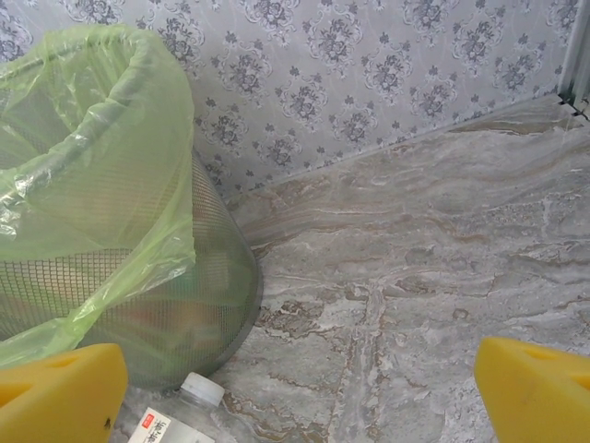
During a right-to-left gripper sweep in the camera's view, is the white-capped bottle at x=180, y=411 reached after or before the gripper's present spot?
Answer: after
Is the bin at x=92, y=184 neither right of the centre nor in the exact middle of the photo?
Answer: yes
